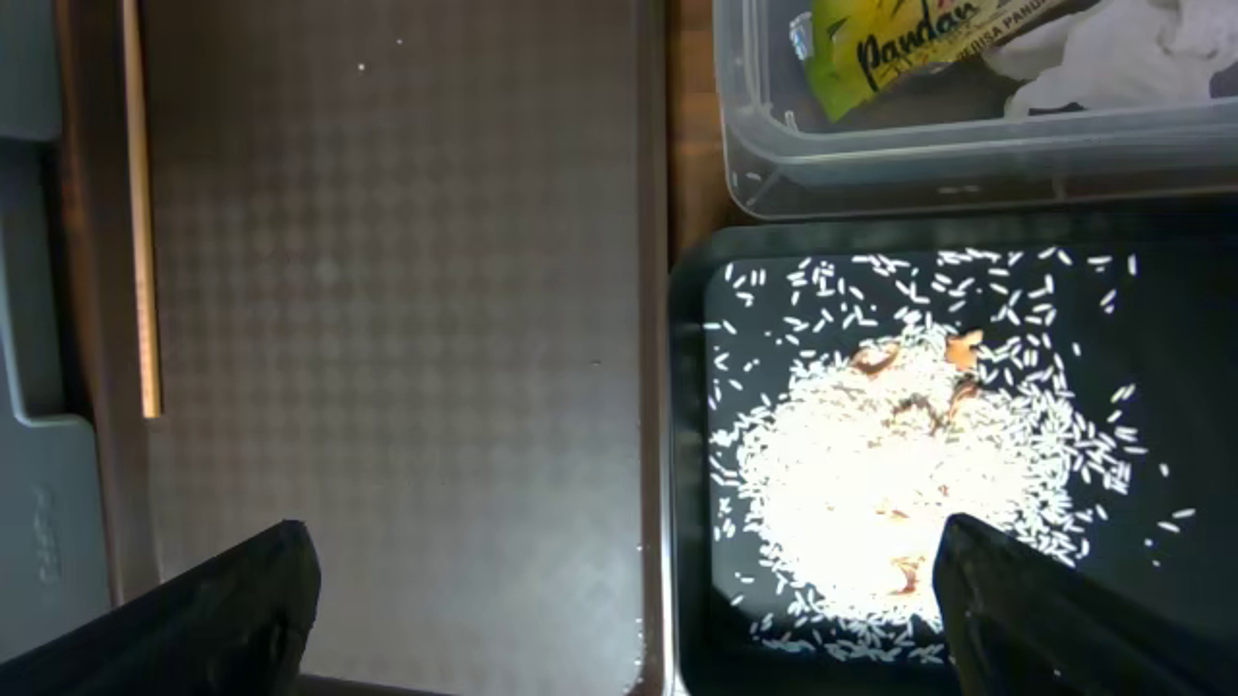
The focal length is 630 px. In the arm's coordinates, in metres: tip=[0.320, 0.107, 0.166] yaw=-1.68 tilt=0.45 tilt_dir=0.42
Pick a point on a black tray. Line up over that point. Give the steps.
Black tray: at (1171, 231)
Where the gripper would land: (713, 410)
Gap right in the picture ≈ 0.160 m
Gap up in the picture ≈ 0.071 m
Picture right, in the arm's axes = (cos(yaw), sin(yaw)) = (cos(-1.68), sin(-1.68)) = (-0.109, -0.994)
Picture up, in the arm's axes = (-sin(yaw), cos(yaw)) = (0.994, -0.109)
Move = gap right * picture right + gap up * picture up = 0.160 * (-0.109, -0.994) + 0.071 * (0.994, -0.109) = (0.053, -0.167) m
New position = tip + move = (0.320, 0.107) + (0.053, -0.167) = (0.373, -0.060) m
Length of the move = sqrt(0.053^2 + (-0.167)^2) = 0.175 m
Lined up already (within 0.02 m)? 0.175 >= 0.02, so no
